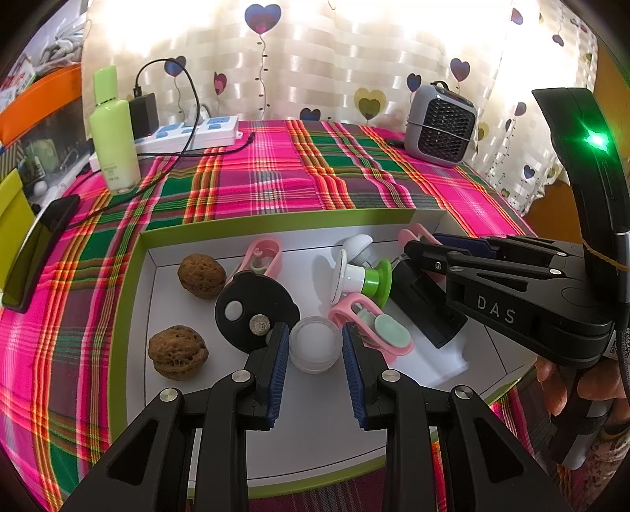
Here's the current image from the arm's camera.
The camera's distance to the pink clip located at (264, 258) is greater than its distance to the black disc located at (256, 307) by 0.036 m.
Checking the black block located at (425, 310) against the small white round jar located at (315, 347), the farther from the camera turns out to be the black block.
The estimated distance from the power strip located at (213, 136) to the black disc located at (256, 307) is 0.274 m.
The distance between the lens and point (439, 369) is 0.130 m.
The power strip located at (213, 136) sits 0.274 m from the camera.
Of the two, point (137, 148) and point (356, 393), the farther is point (137, 148).
